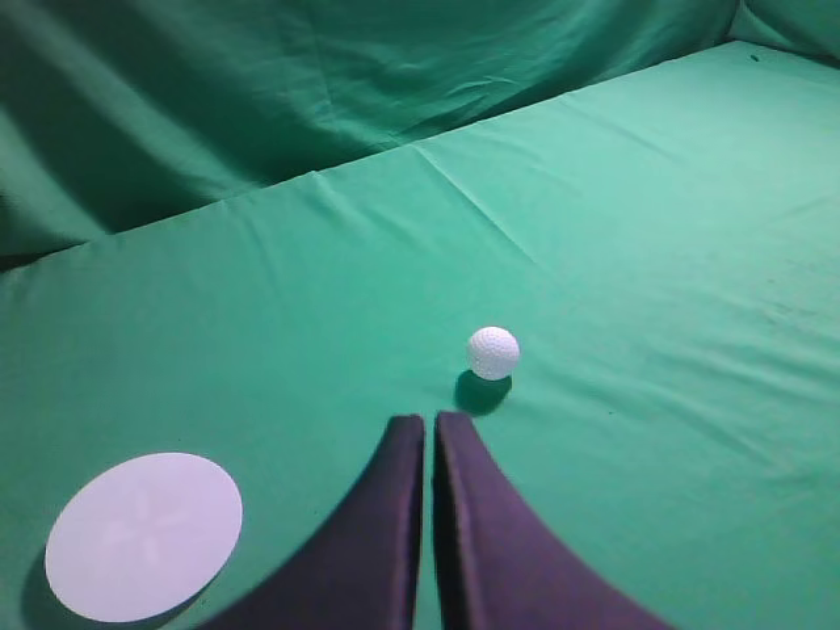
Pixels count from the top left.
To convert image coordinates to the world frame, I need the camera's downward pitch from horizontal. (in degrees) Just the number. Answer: 41
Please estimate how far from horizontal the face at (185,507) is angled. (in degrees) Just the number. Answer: 6
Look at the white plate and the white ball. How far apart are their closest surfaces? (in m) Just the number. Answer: 0.180
